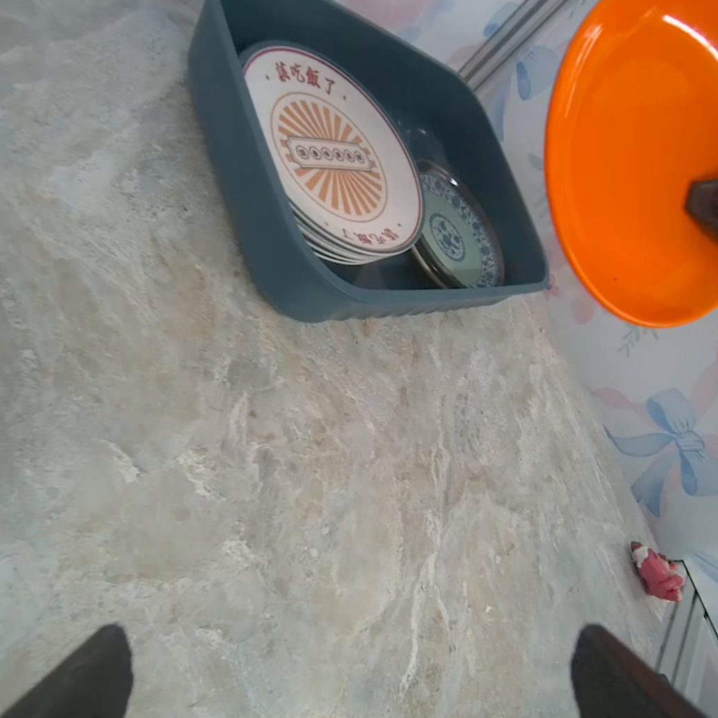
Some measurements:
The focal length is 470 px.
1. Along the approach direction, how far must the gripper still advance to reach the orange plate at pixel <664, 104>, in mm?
212 mm
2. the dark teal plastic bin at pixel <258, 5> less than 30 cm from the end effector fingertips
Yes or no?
No
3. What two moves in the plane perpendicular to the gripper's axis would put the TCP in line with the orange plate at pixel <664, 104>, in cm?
Right: 15.7 cm and up: 9.6 cm
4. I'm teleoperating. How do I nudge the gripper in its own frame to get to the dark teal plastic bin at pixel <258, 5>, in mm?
Left: 74 mm, up: 160 mm and forward: 364 mm
